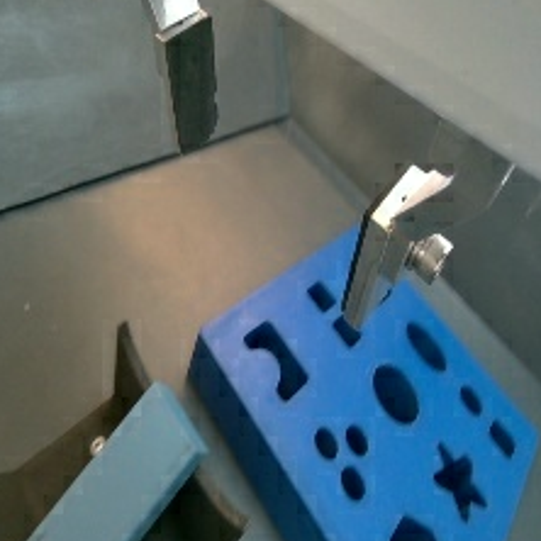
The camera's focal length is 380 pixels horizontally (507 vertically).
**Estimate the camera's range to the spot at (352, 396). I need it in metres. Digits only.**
0.306

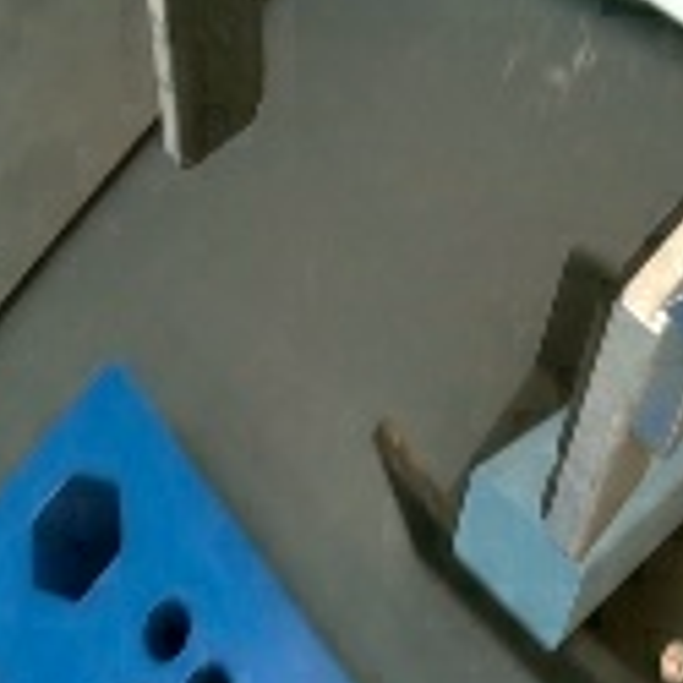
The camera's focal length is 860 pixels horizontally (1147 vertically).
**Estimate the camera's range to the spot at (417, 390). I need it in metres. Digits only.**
0.376

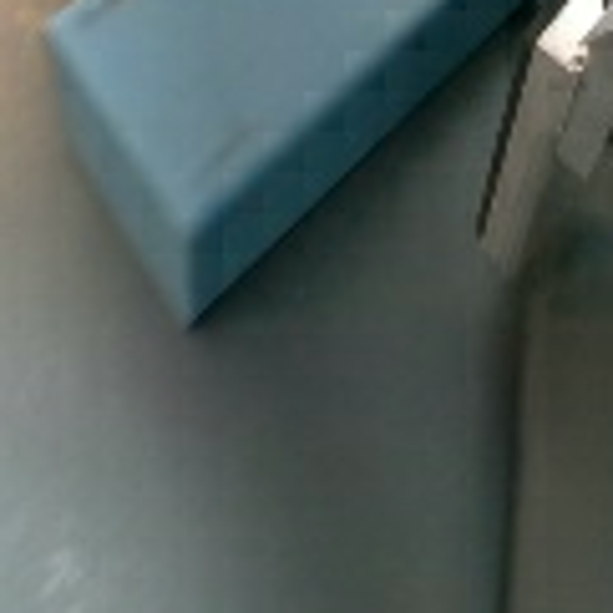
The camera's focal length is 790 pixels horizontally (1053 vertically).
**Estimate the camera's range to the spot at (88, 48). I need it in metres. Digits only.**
0.125

